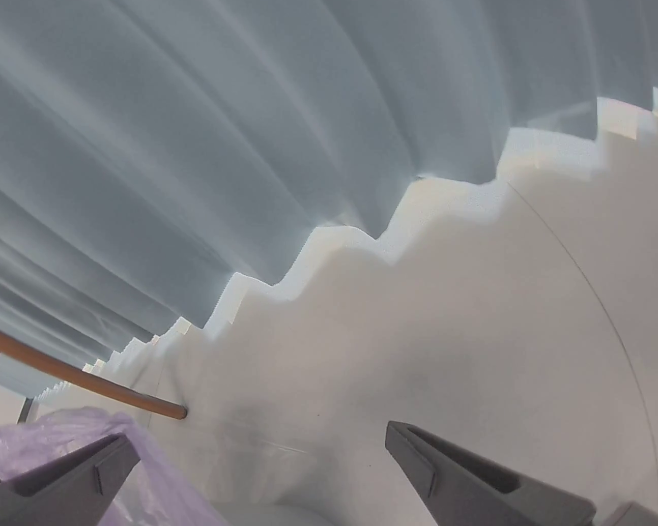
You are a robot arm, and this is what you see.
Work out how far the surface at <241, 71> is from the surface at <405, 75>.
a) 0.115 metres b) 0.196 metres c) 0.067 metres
b
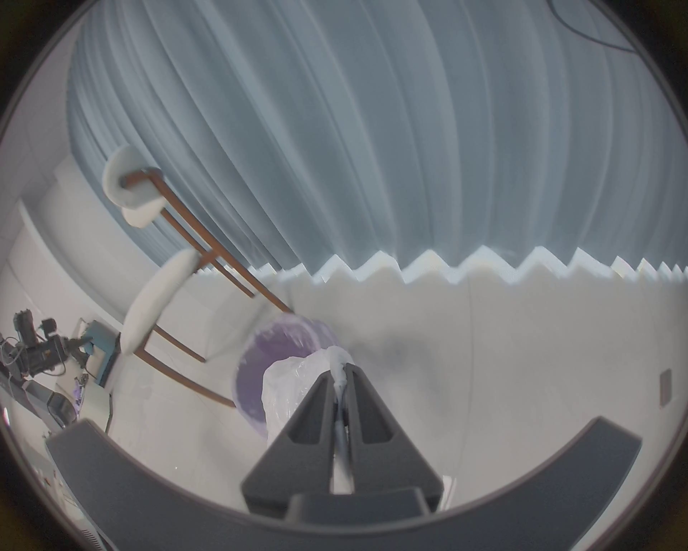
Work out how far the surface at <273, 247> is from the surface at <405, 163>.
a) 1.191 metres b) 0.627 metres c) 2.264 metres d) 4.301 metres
b
